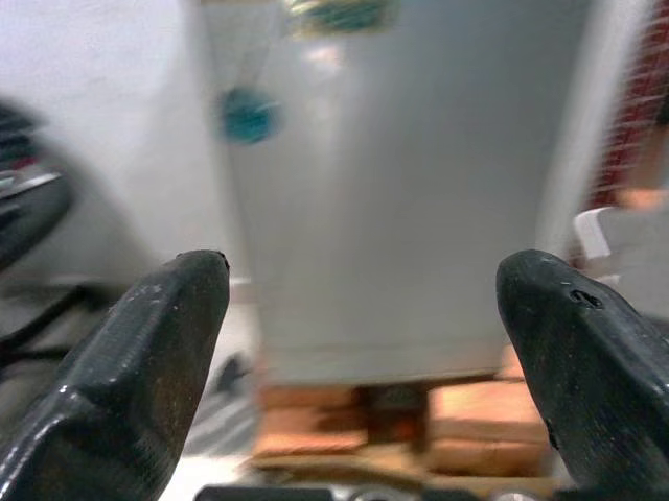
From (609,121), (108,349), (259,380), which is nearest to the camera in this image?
(108,349)

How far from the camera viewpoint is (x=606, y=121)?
2.988ft

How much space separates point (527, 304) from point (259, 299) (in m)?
0.58

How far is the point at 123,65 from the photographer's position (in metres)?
0.92

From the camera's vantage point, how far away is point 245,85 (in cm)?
47.3

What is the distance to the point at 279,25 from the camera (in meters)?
0.44

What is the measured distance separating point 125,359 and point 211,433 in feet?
3.20

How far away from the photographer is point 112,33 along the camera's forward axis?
0.88 meters

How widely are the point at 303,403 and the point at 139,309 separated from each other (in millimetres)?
868

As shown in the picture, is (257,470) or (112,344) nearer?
(112,344)

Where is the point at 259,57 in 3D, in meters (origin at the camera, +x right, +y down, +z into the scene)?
(-0.082, -0.204, 0.458)

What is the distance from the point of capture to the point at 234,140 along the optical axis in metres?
0.51

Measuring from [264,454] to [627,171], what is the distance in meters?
0.98

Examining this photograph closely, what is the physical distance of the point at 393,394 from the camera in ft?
3.10

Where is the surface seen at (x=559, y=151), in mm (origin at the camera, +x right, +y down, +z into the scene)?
(283, -122, 538)

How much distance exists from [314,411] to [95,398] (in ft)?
2.88

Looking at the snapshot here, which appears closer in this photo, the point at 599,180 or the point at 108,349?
the point at 108,349

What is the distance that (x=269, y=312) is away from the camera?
66.4 cm

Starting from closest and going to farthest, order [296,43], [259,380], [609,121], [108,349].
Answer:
[108,349] → [296,43] → [259,380] → [609,121]

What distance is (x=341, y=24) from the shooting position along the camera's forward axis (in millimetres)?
442

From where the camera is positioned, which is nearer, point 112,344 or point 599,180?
point 112,344

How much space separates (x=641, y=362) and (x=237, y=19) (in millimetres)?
477

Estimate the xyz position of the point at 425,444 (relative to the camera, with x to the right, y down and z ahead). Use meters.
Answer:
(0.176, 0.383, 0.830)
